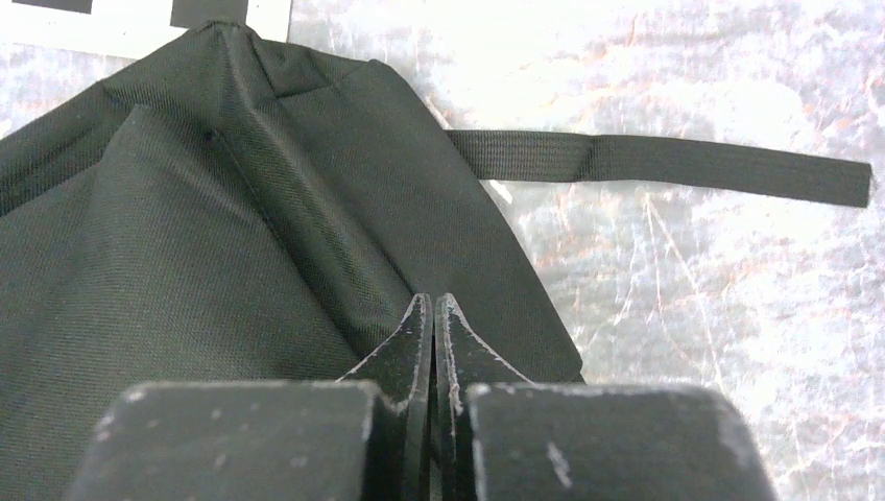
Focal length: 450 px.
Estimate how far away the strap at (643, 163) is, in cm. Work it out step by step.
Actual span ≈ 23.2 cm
Edges: (457, 149), (869, 180)
Apparent span = √((869 − 457)² + (180 − 149)²) = 413 px
Distance = focal length × actual span ÷ apparent span = 450 × 23.2 ÷ 413 = 25.3 cm
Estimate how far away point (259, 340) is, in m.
0.186
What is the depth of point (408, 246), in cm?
22.1
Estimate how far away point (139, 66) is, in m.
0.207
